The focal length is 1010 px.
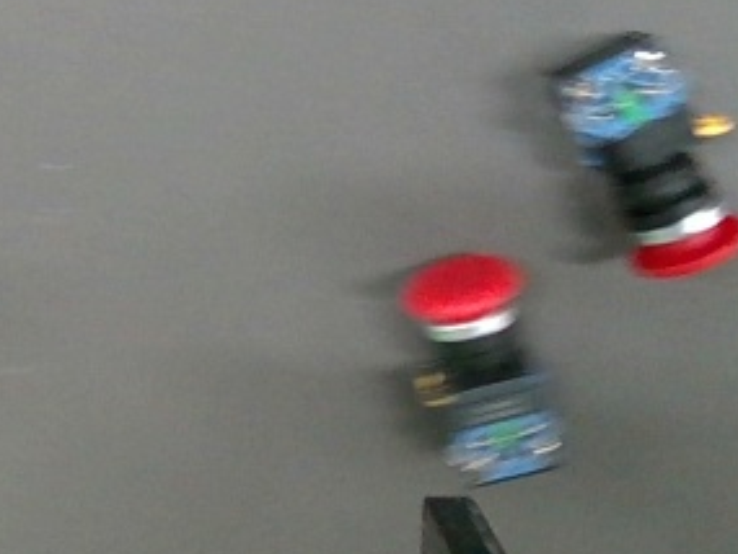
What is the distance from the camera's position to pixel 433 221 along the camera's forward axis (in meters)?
0.375

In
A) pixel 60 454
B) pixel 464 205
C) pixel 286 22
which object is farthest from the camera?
pixel 60 454

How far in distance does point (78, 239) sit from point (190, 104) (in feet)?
0.224

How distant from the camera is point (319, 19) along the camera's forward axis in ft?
1.137

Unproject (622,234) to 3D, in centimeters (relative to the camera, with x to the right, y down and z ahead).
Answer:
(8.9, -1.6, 38.0)

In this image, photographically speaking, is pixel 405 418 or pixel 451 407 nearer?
pixel 451 407

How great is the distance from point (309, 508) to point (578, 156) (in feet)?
0.570

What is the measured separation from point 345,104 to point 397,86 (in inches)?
0.75

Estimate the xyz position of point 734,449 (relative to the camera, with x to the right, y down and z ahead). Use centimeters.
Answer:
(13.4, 6.3, 41.1)

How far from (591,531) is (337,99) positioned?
7.86 inches

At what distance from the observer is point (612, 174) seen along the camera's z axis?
346 mm

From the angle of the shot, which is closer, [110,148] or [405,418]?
[110,148]

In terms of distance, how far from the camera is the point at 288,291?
382mm

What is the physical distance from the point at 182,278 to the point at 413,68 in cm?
11.6

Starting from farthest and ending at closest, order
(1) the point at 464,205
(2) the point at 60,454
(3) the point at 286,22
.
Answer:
(2) the point at 60,454 > (1) the point at 464,205 > (3) the point at 286,22

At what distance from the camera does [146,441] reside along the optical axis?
1.319 feet

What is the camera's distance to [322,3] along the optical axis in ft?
1.131

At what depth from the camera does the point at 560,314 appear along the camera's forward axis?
39.0 cm

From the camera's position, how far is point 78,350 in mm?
387

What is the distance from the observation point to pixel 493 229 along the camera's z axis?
14.84 inches

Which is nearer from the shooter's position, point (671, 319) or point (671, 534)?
point (671, 319)

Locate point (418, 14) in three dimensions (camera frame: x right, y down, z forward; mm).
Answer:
(16, -91, 348)

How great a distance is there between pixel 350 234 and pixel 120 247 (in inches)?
3.42
